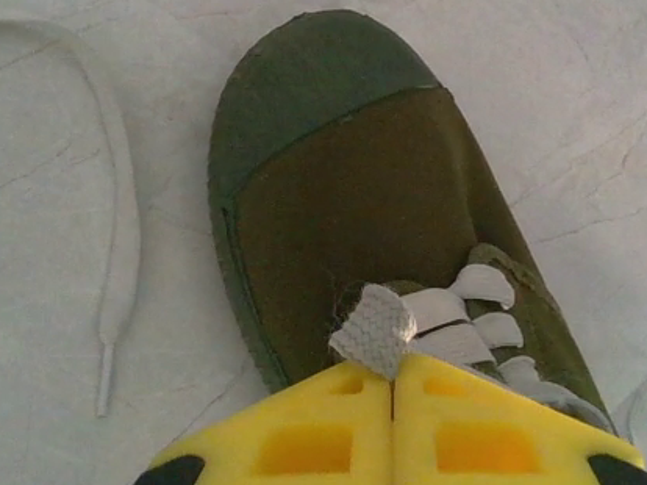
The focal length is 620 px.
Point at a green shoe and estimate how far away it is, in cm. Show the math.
Position in the image: (352, 180)
Opposite edges: (241, 325), (502, 196)
Size in pixels = √((502 − 241)² + (325 − 196)²) = 291 px
Real size ≈ 9.5 cm
Depth = focal length × real size ÷ size in pixels = 620 × 9.5 ÷ 291 = 20.2 cm
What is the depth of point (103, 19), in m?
0.202
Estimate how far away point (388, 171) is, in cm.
19.0
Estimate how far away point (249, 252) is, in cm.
17.1
